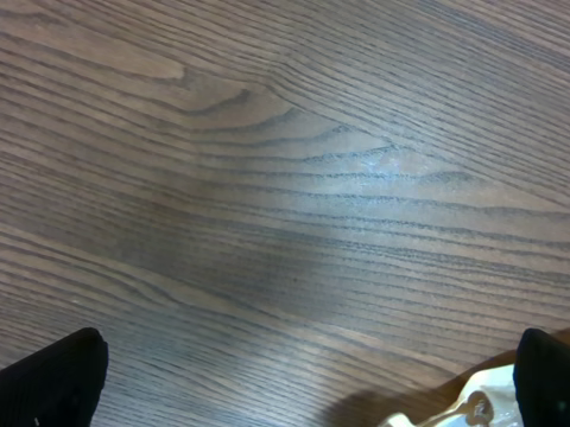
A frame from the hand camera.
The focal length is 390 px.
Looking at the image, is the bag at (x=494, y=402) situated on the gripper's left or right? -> right
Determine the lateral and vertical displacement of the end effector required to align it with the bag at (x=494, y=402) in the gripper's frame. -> Right 129 millimetres and down 158 millimetres.
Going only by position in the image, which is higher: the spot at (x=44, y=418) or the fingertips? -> The fingertips.
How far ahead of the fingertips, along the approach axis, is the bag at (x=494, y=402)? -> About 107 millimetres.
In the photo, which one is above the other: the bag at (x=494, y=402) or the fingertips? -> The fingertips.
